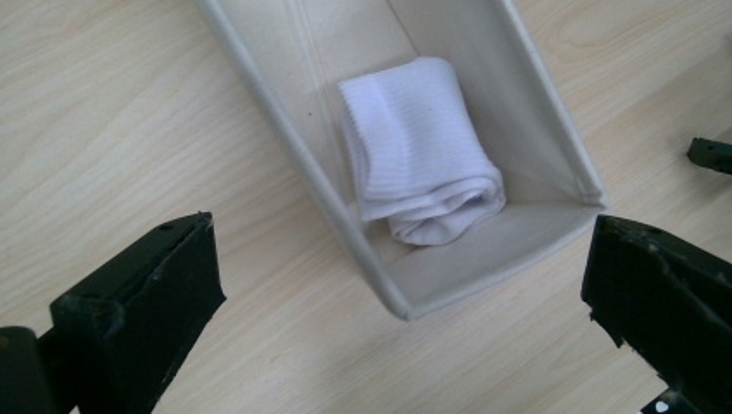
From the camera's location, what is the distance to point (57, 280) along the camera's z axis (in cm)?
21.9

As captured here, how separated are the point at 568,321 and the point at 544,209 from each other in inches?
4.91

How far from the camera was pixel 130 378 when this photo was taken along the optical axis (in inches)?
2.38

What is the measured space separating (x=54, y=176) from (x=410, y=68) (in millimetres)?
215

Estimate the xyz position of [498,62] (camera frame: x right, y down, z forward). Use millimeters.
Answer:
(60, -66, 170)

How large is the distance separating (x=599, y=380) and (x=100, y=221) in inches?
13.69

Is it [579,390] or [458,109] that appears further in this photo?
[579,390]

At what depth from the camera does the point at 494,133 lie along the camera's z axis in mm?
203

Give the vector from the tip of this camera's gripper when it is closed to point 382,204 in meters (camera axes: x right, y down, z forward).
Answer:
(-0.002, -0.009, 0.072)

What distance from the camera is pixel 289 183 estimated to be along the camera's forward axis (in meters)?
0.237

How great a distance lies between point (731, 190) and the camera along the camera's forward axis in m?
0.282

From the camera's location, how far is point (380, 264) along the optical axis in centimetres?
14.0

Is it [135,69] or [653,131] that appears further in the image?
[653,131]

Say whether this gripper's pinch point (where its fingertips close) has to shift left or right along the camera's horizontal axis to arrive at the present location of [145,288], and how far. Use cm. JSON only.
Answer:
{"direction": "left", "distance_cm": 4.7}

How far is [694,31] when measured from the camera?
0.279 m

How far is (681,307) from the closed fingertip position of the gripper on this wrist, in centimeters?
6.7

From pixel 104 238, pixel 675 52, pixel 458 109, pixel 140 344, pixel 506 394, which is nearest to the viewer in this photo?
pixel 140 344

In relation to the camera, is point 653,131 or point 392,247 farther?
point 653,131

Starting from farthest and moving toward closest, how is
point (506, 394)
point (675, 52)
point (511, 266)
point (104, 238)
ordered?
point (675, 52)
point (506, 394)
point (104, 238)
point (511, 266)

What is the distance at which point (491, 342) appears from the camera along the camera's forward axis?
254 millimetres

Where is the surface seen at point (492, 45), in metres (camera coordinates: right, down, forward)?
(0.057, -0.073, 0.167)

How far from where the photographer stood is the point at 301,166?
0.138 metres

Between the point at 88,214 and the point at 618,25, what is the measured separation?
1.242ft

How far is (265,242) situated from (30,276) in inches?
5.32

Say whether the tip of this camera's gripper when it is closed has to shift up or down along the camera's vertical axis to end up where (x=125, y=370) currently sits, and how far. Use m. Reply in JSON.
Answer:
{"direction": "down", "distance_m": 0.019}

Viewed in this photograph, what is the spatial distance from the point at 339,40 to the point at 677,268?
0.721 feet

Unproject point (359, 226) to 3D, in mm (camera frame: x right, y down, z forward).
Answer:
(-4, 12, 237)
